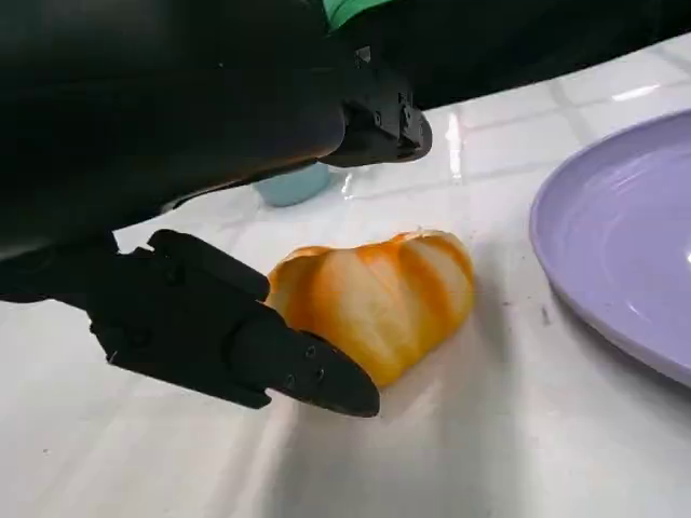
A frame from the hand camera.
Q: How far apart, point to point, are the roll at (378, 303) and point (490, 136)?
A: Approximately 25.2 centimetres
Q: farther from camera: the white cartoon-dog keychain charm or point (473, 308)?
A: I can't find the white cartoon-dog keychain charm in this picture.
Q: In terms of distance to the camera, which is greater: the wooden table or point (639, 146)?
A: I can't tell, because I don't see any wooden table.
